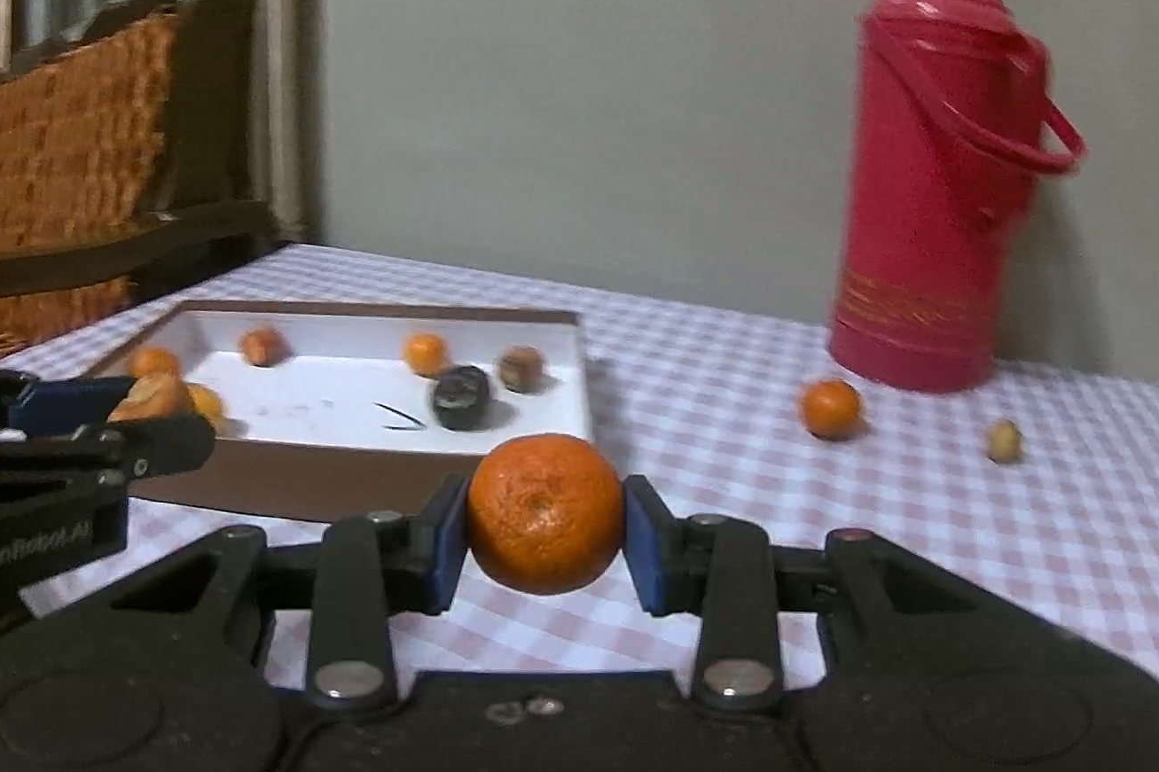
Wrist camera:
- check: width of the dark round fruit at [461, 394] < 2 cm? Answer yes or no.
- No
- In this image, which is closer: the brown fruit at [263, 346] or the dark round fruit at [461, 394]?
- The dark round fruit
